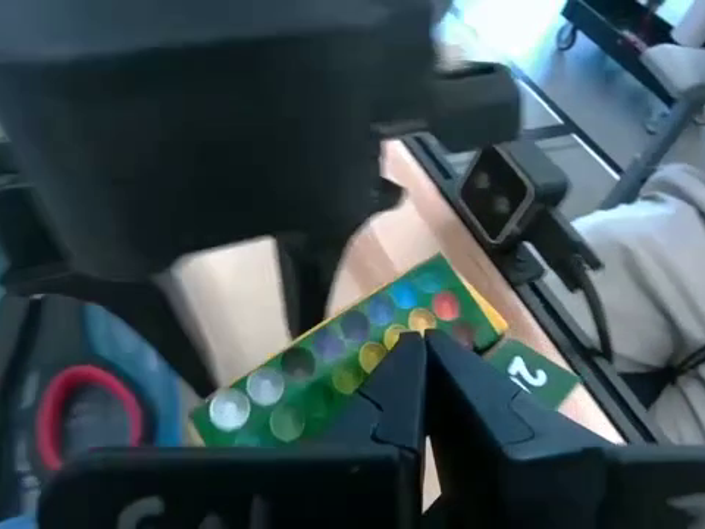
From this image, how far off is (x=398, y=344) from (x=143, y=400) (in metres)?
0.13

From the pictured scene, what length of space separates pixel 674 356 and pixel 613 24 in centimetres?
221.9

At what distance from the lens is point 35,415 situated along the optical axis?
6.81 inches

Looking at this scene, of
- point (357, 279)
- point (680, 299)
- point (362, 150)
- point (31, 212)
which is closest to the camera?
point (362, 150)

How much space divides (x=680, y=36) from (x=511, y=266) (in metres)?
2.19

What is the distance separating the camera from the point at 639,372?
57.0 centimetres

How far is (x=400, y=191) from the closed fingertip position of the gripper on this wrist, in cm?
5.4

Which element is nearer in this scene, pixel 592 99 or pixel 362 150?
pixel 362 150

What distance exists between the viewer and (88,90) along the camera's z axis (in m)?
0.06

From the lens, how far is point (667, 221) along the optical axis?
55.5 centimetres

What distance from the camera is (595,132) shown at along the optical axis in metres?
1.99

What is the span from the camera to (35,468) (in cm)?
16.4

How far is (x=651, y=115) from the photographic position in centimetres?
209.9

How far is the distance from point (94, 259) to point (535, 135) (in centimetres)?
206.0

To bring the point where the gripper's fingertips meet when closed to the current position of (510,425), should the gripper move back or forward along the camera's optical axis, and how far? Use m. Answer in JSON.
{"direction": "back", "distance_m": 0.047}

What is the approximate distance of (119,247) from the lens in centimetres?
6.9

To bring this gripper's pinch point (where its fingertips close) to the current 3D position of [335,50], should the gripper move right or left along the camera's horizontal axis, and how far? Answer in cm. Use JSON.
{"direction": "left", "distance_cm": 1.7}

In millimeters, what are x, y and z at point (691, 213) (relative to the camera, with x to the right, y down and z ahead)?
(413, -62, 558)

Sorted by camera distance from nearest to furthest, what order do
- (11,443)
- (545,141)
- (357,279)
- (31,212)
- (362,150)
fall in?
(362,150) → (31,212) → (11,443) → (357,279) → (545,141)

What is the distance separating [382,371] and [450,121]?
0.08 metres

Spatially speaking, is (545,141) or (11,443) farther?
(545,141)

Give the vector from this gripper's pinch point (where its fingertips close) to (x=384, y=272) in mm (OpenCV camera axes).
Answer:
(1, -16, 137)

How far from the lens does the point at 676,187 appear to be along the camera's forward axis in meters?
0.59

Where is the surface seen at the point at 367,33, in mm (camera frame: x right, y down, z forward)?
(2, -30, 61)

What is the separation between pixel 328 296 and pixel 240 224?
87 millimetres

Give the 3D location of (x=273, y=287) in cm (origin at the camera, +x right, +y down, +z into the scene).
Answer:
(-3.7, 1.1, 23.0)
